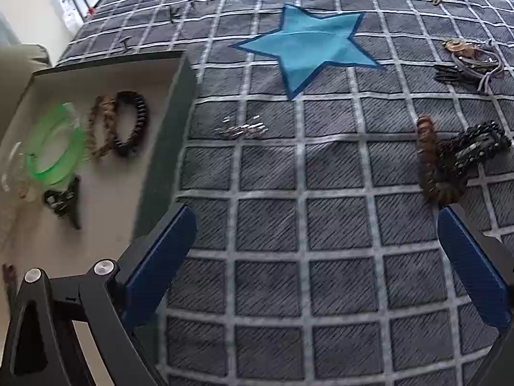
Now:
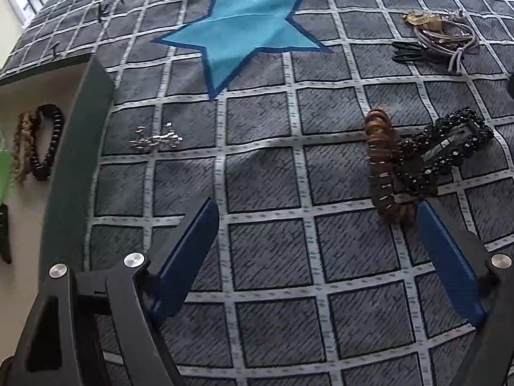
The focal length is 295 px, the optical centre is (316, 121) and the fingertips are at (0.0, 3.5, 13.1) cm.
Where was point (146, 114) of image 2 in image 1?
[231, 107]
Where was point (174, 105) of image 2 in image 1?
[256, 102]
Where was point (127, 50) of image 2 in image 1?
[205, 52]
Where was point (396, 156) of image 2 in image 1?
[437, 153]
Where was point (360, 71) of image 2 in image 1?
[410, 87]
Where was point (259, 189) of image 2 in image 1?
[332, 172]
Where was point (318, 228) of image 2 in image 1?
[376, 204]
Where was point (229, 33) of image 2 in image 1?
[300, 47]
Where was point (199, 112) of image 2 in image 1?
[279, 109]
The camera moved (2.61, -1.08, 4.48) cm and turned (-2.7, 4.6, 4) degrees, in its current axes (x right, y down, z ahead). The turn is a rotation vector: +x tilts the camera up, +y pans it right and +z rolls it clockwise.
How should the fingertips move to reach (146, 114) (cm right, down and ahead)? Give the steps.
Match in image 1: (231, 107)
Lens distortion: too large to triangulate
Estimated depth ≈ 16.7 cm
Right of the camera ≈ -10.9 cm
Down from the camera ≈ -0.5 cm
From the fingertips = (right, down, depth) - fingertips = (-10.9, -0.5, 16.7) - (0.0, 3.5, 13.1) = (-10.9, -4.0, 3.6) cm
Between the fingers? no
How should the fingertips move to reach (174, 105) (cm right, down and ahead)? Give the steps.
Match in image 1: (256, 102)
Lens distortion: too large to triangulate
Estimated depth ≈ 17.1 cm
Right of the camera ≈ -9.0 cm
Down from the camera ≈ -1.0 cm
From the fingertips = (right, down, depth) - fingertips = (-9.0, -1.0, 17.1) - (0.0, 3.5, 13.1) = (-9.0, -4.5, 4.0) cm
Between the fingers? no
